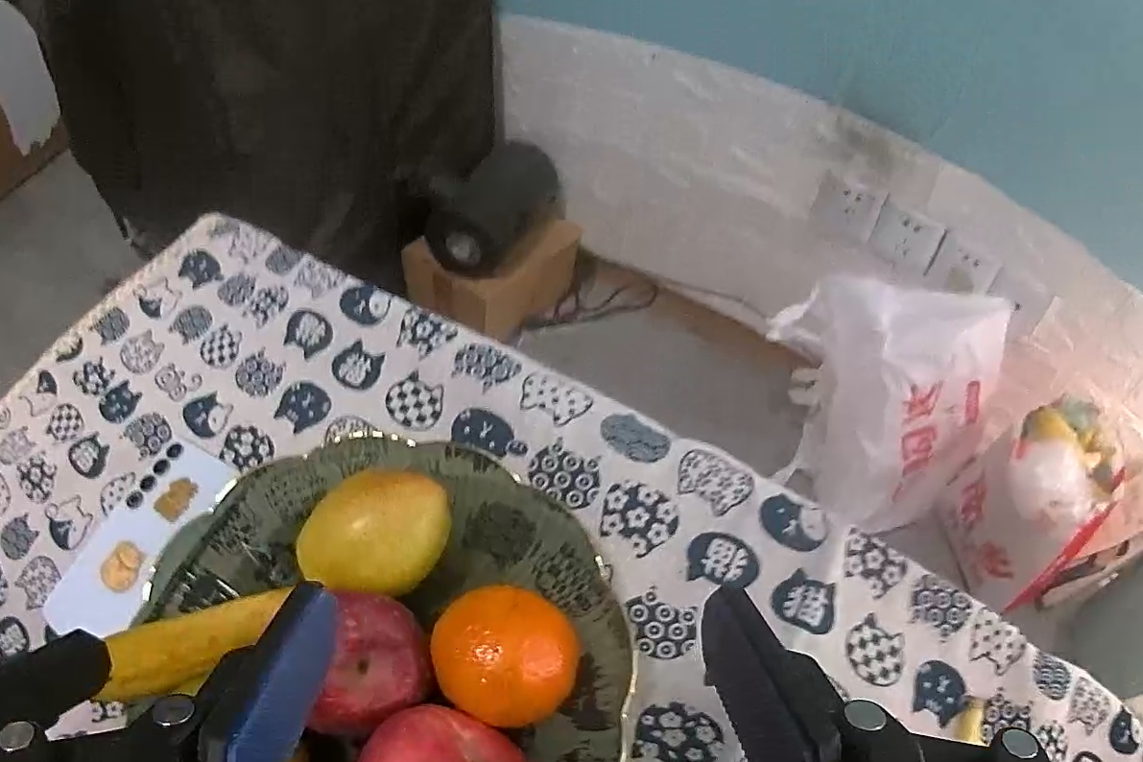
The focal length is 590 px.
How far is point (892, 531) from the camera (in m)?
0.70
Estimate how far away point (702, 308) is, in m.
0.90
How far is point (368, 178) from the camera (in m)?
0.73
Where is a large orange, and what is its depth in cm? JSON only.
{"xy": [502, 646], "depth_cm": 23.2}
